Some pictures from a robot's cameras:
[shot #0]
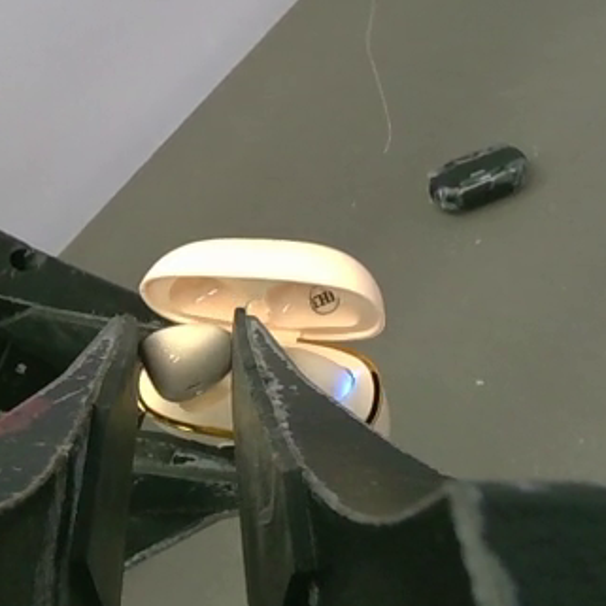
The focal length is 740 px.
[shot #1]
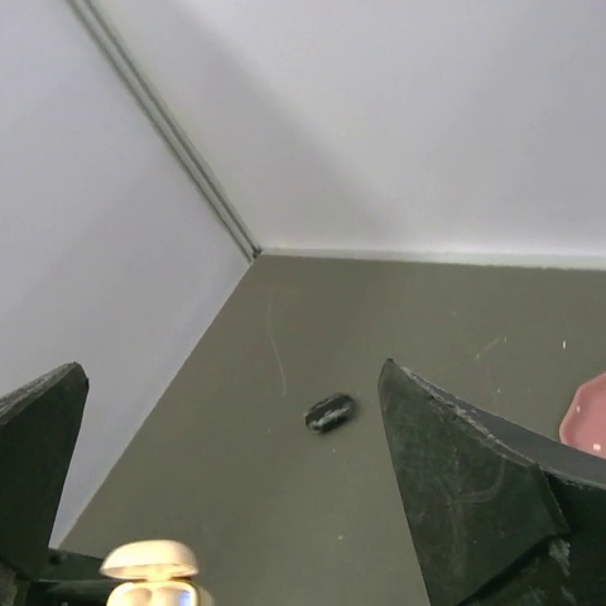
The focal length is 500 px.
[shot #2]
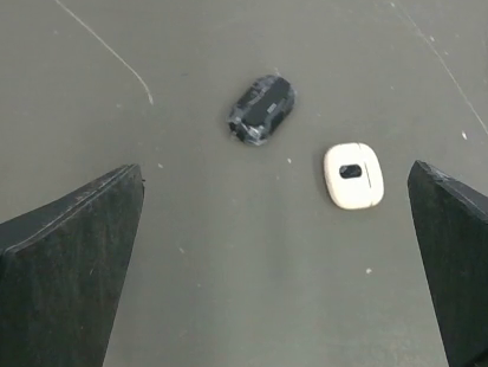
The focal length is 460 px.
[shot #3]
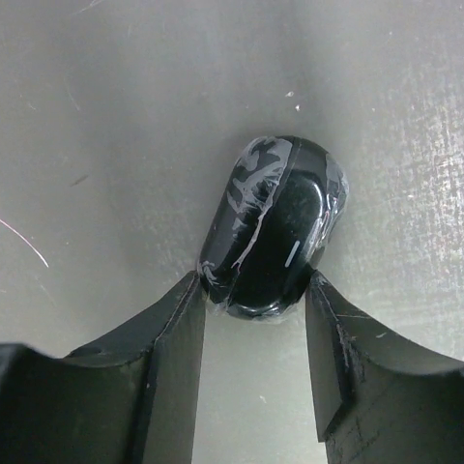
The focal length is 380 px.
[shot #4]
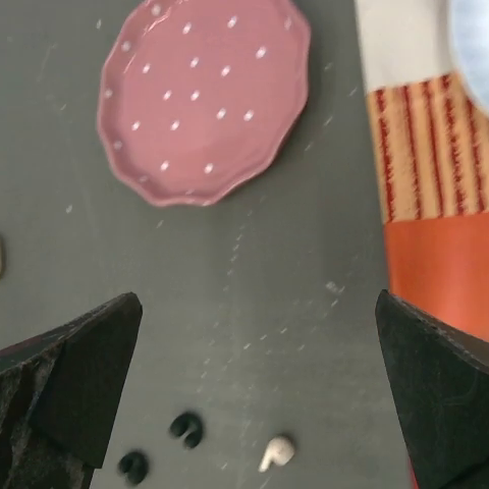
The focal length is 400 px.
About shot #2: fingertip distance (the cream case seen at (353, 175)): 8.9 inches.
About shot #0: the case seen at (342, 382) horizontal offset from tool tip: 1.3 inches right.
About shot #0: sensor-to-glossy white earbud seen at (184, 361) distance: 5.9 inches.
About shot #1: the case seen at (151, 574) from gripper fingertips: 6.4 inches.
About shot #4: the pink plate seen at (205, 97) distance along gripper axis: 8.8 inches.
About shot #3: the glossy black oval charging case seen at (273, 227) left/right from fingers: 0.2 inches right.
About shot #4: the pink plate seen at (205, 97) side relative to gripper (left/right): Left.
